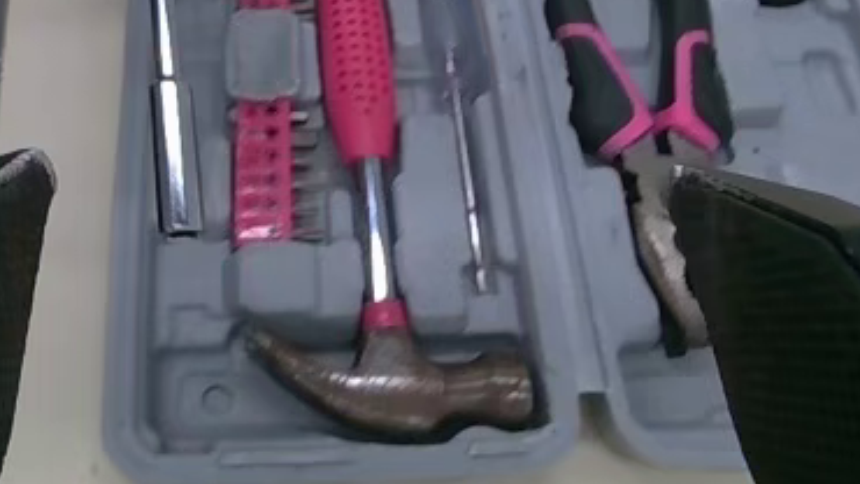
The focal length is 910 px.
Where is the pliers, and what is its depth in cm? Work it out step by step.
Position in the image: (617, 129)
Opposite edges: (578, 132), (725, 97)
Span in the image = sqrt((725 - 578)^2 + (132 - 97)^2) = 151 px
Physical span ≈ 4.7 cm
Depth = focal length * physical span / span in the image = 910 * 4.7 / 151 = 28.3 cm
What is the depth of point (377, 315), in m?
0.241
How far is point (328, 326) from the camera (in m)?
0.243
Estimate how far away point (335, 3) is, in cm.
28.9
